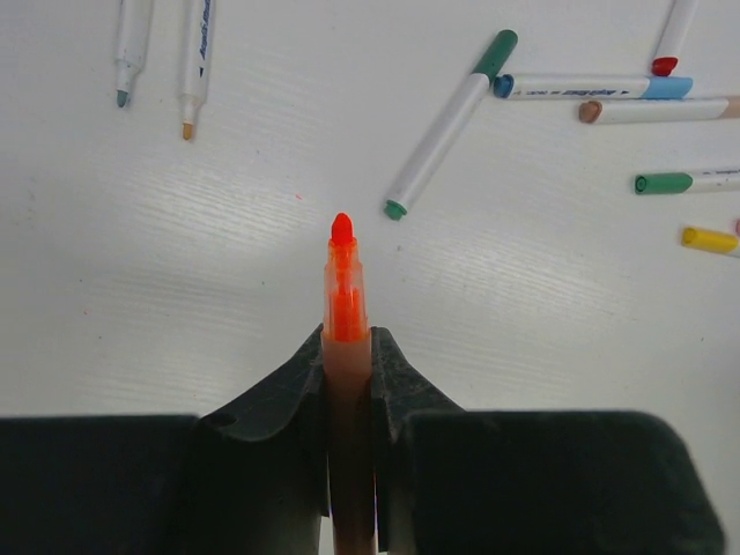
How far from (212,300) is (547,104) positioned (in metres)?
0.220

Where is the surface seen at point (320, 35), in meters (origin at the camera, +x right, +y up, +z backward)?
(-0.028, 0.132, -0.238)

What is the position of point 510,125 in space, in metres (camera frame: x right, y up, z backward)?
(0.079, 0.091, -0.260)

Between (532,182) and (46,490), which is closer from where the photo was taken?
(46,490)

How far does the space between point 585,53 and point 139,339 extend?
29.8cm

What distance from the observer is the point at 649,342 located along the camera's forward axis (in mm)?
286

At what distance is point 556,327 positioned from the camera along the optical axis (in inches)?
10.81

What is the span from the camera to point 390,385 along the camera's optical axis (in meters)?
0.092

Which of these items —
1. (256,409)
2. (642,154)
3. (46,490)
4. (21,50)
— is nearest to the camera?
(46,490)

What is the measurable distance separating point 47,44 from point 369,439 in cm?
24.6

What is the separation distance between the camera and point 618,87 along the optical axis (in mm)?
263

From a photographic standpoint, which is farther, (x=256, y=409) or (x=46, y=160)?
(x=46, y=160)

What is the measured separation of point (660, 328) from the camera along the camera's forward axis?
0.286m

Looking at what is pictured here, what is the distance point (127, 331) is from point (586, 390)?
10.60 inches

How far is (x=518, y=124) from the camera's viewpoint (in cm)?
26.0

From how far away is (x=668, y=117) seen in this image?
0.888 ft

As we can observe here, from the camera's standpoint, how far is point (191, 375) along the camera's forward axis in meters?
0.242
